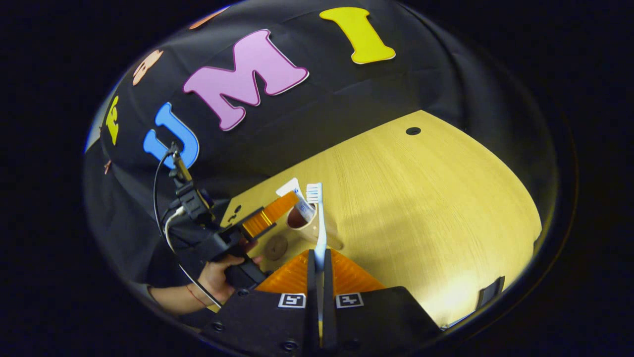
Given the white toothbrush at column 322, row 239 and pixel column 344, row 187, the farther one from the lens is pixel column 344, row 187.
Along the optical axis, the small round brown coaster at column 275, row 246 is offset behind pixel column 329, row 292 by 0.327 m.
The distance of the small round brown coaster at column 275, row 246 from the white toothbrush at column 322, row 239 is about 0.315 m.
For the table at column 421, row 198 versus pixel column 296, row 72, closer to the camera is the table at column 421, row 198.
Subtracting the depth of pixel column 239, row 269 from that of pixel column 391, row 180 gives 0.182 m.
Straight-line distance, the table at column 421, row 198 to pixel column 288, row 297: 0.311 m.
Relative to the camera, pixel column 374, row 236 sits at a depth of 0.279 m.
Measured in 3D, the distance from pixel column 329, row 292 to pixel column 374, row 236 is 0.234 m.
